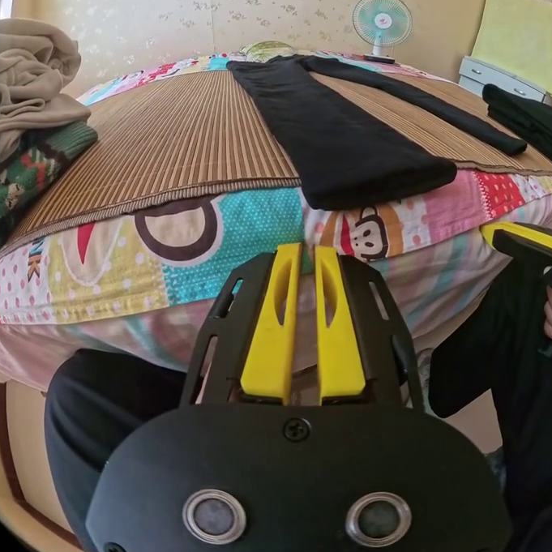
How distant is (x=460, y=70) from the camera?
43.20 inches

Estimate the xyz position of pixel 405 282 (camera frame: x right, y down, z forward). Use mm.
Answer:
(138, 9, 220)

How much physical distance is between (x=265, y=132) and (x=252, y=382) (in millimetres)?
306

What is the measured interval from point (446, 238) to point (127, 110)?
0.717 metres

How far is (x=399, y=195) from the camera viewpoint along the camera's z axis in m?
0.181

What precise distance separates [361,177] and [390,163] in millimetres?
39

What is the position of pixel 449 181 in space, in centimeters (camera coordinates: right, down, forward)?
(17.4, -9.3, 17.5)

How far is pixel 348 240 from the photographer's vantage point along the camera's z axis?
189 mm

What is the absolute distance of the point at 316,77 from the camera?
0.533 metres

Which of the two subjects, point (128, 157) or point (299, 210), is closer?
point (299, 210)

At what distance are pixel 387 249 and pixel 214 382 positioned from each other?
0.182 m

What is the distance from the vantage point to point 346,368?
68 mm

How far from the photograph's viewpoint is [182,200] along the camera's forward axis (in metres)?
0.186

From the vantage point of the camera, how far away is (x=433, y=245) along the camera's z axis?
200 millimetres

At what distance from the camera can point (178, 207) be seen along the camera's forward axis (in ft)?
0.601

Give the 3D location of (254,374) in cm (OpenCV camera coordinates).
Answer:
(-0.7, 3.1, 6.9)

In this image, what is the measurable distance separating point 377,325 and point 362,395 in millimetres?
27

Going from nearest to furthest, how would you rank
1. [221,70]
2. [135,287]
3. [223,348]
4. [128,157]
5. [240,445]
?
[240,445] < [223,348] < [135,287] < [128,157] < [221,70]

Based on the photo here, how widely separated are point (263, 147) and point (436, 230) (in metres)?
0.217

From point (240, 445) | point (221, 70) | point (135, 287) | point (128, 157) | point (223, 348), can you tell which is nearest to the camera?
point (240, 445)

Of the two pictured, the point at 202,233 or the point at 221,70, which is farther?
the point at 221,70

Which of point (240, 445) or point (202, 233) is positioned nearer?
point (240, 445)

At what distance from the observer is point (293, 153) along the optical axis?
0.211 m
